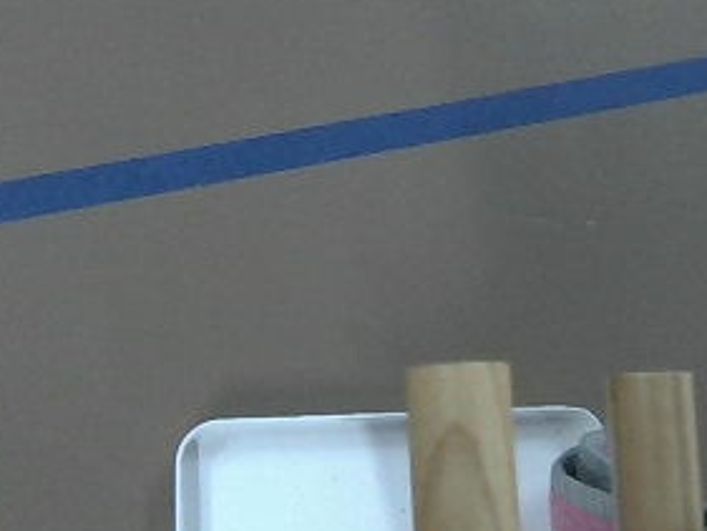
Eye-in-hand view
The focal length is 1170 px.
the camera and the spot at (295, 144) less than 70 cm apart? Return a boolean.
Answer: true
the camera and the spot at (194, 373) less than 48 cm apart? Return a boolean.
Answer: true
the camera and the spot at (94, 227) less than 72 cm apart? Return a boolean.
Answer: true
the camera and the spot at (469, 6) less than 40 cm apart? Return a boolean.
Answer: true
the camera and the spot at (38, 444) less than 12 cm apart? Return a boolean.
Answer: false
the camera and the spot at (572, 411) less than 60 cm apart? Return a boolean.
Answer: true
